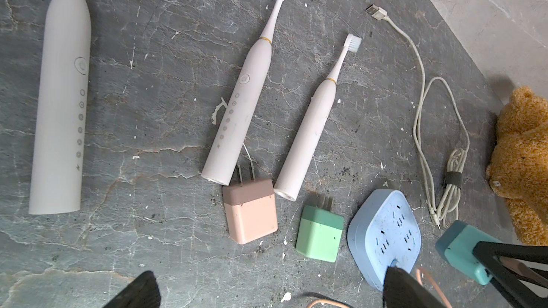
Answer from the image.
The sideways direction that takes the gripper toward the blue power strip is right.
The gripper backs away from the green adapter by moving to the left.
